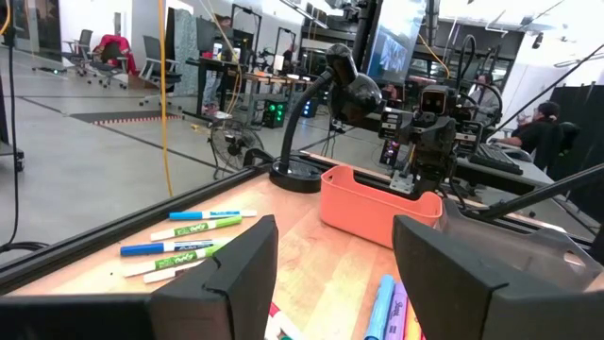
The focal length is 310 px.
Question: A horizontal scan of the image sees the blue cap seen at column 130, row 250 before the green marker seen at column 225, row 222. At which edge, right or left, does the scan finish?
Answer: right

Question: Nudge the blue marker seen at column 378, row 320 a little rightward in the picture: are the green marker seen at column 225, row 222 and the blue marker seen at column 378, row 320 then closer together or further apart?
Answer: further apart

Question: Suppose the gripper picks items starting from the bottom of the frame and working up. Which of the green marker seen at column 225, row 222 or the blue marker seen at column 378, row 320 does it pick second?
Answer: the green marker

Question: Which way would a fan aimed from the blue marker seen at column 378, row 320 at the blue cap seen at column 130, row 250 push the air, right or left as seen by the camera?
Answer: left

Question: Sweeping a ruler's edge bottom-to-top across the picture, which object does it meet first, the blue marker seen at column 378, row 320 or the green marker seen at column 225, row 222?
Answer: the blue marker

